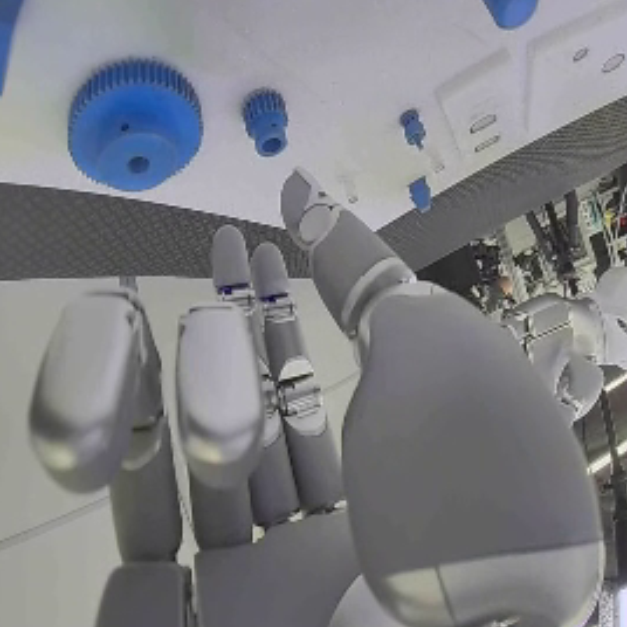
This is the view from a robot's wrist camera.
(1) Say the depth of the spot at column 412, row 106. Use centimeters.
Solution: 18.9 cm
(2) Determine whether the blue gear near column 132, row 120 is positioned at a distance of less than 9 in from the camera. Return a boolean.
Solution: True
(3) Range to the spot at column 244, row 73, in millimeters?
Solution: 131 mm
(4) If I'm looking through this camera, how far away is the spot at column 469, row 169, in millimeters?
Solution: 301 mm
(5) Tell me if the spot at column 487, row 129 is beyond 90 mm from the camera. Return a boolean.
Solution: True
